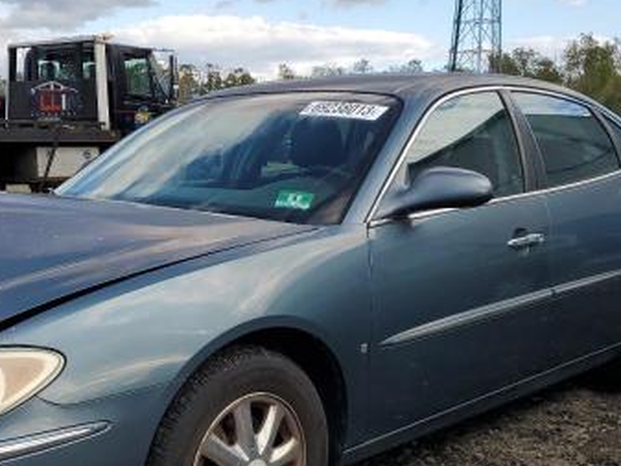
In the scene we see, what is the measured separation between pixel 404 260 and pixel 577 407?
1782mm

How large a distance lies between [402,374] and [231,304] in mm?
829

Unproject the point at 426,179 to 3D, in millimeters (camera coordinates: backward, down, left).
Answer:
(-3205, -174, -380)

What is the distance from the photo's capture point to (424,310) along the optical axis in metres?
3.23

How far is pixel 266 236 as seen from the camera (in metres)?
2.88

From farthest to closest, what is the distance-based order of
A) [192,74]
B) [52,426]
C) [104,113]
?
[192,74], [104,113], [52,426]

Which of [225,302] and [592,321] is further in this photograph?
[592,321]

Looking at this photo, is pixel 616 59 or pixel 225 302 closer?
pixel 225 302

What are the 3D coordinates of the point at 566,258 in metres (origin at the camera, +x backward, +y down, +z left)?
(-3.97, 0.11, -1.04)

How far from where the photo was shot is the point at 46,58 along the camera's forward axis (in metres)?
15.1

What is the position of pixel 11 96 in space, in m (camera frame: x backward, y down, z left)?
(-15.32, -2.26, 4.92)

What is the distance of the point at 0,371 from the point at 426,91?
2043 mm

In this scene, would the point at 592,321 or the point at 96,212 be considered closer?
the point at 96,212

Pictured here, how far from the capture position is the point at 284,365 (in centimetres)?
274

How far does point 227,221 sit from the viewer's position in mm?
2991

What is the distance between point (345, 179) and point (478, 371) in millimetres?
900

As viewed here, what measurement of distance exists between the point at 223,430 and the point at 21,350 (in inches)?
26.2

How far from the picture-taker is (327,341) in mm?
2880

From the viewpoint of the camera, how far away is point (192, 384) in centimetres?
249

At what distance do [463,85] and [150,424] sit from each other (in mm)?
2051

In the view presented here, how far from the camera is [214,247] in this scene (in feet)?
8.96

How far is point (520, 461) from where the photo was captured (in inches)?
149

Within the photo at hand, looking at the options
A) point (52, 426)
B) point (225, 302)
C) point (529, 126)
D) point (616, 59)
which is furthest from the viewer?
point (616, 59)
